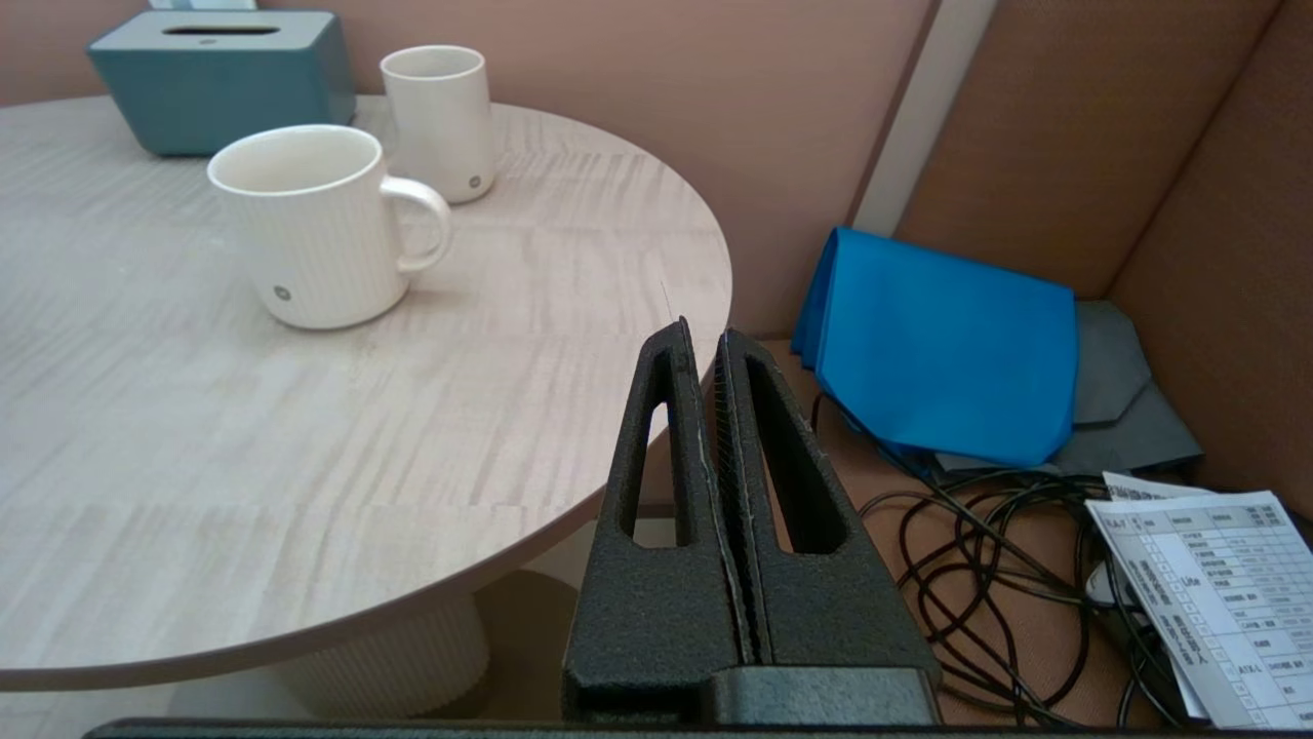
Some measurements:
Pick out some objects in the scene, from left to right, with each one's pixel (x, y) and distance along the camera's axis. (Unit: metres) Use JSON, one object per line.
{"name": "teal tissue box", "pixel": [183, 82], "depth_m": 0.532}
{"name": "white ribbed mug", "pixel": [317, 236], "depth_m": 0.370}
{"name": "blue bag", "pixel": [927, 349], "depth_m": 0.727}
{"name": "black cable", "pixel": [976, 640], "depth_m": 0.589}
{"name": "printed paper receipt", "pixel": [1226, 581], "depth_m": 0.570}

